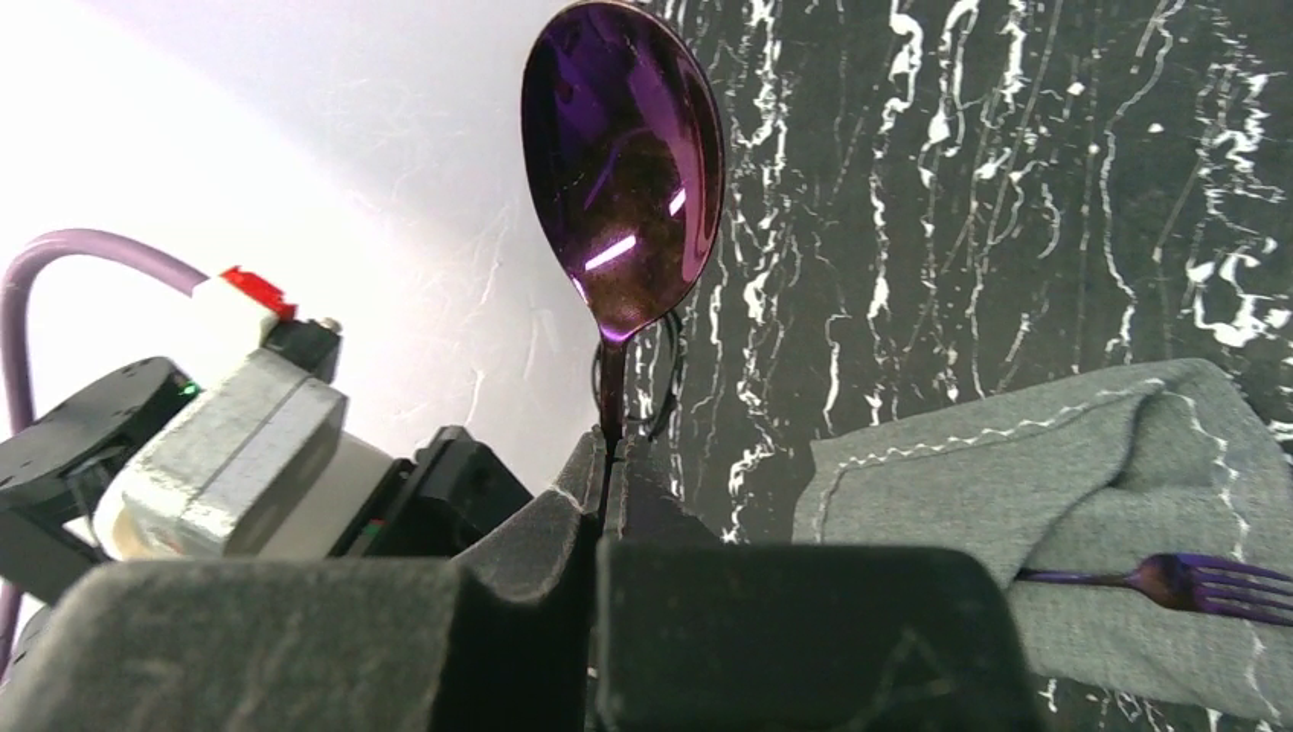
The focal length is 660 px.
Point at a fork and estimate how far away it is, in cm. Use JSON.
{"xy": [1196, 583], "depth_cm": 26.7}
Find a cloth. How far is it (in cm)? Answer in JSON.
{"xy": [1101, 468], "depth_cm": 29.9}
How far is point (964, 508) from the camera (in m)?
0.347
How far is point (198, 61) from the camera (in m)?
0.567
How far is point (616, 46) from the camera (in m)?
0.117
